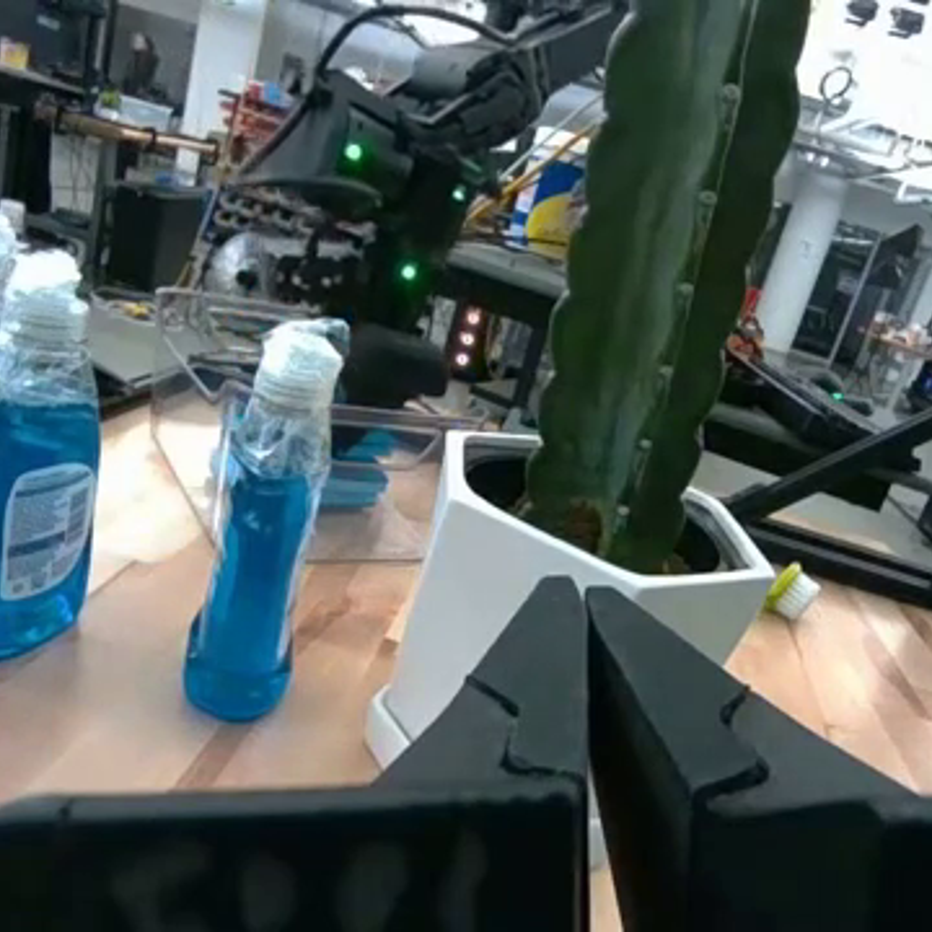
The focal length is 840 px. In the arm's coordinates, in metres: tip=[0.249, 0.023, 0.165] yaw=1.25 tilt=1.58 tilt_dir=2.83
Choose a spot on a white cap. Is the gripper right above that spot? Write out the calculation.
White cap: at (296, 371)
Where the gripper would land: below the picture
Offset right in the picture ≈ -0.087 m
Offset up in the picture ≈ 0.214 m
Picture right, in the arm's axes = (cos(yaw), sin(yaw)) = (cos(1.25), sin(1.25)) = (0.315, 0.949)
Picture up, in the arm's axes = (-sin(yaw), cos(yaw)) = (-0.949, 0.315)
Move = offset right × picture right + offset up × picture up = -0.087 × (0.315, 0.949) + 0.214 × (-0.949, 0.315) = (-0.230, -0.015) m
Target = tip + move = (0.249, 0.023) + (-0.230, -0.015) = (0.019, 0.008) m
Length of the move = √((-0.230)² + (-0.015)²) = 0.230 m
Lined up (within 0.02 m)? 0.230 ≥ 0.02, so no
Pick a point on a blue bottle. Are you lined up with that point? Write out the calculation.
Blue bottle: at (16, 534)
Where the gripper would land: below the picture
Offset right in the picture ≈ -0.187 m
Offset up in the picture ≈ 0.218 m
Picture right, in the arm's axes = (cos(yaw), sin(yaw)) = (cos(1.25), sin(1.25)) = (0.315, 0.949)
Picture up, in the arm's axes = (-sin(yaw), cos(yaw)) = (-0.949, 0.315)
Move = offset right × picture right + offset up × picture up = -0.187 × (0.315, 0.949) + 0.218 × (-0.949, 0.315) = (-0.266, -0.109) m
Target = tip + move = (0.249, 0.023) + (-0.266, -0.109) = (-0.017, -0.086) m
Length of the move = √((-0.266)² + (-0.109)²) = 0.287 m
Lined up (within 0.02 m)? 0.287 ≥ 0.02, so no
